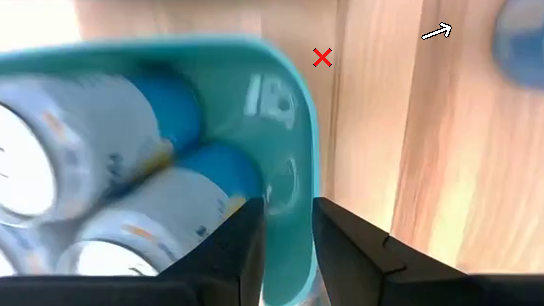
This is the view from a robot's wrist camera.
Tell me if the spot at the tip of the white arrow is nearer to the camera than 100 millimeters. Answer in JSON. {"estimate": false}
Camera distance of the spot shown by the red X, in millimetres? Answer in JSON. {"estimate_mm": 198}
